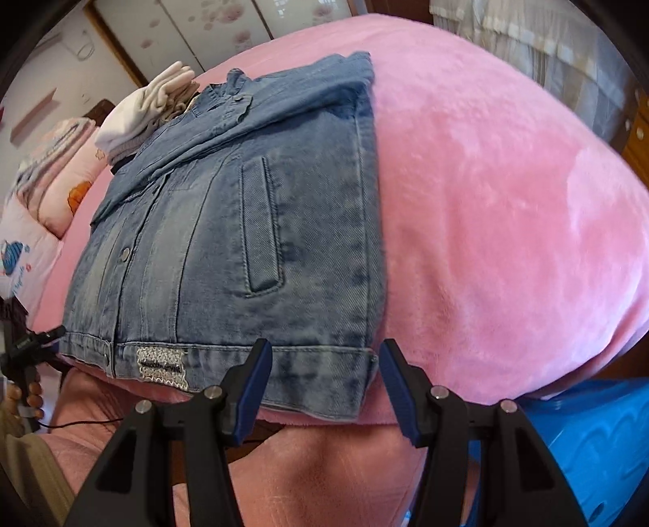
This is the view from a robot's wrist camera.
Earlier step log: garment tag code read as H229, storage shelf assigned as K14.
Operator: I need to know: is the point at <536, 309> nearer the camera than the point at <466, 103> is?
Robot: Yes.
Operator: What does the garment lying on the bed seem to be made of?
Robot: It seems to be made of denim.
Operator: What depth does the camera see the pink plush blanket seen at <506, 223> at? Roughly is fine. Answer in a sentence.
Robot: The pink plush blanket seen at <506, 223> sits about 5 in away.
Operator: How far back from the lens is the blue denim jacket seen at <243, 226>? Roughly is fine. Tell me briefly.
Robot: Depth: 7 in.
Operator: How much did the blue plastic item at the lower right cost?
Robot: I can't tell its price from the photo.
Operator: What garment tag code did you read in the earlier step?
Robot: The garment tag code was H229.
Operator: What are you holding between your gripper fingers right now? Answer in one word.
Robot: Nothing
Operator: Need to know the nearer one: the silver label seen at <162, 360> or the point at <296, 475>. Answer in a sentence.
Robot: The closer one is the point at <296, 475>.
